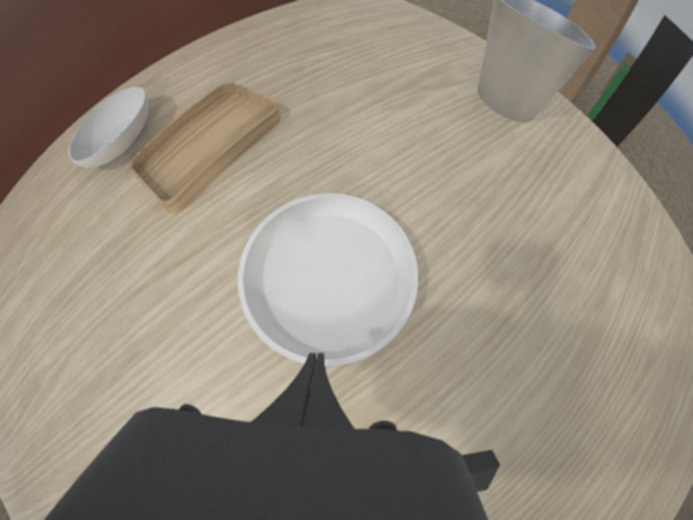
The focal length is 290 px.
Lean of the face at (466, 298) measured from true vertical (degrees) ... 90 degrees
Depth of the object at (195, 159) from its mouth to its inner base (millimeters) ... 11 millimeters
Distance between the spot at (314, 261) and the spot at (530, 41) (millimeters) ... 215 millimeters
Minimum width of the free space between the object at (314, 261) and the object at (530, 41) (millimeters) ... 163 millimeters
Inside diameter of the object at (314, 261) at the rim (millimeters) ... 87 millimeters
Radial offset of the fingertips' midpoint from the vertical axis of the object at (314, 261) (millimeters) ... 43 millimeters
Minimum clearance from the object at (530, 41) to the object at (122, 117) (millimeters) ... 295 millimeters
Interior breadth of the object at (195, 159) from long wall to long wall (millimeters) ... 72 millimeters
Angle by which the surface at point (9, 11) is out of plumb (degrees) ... 0 degrees
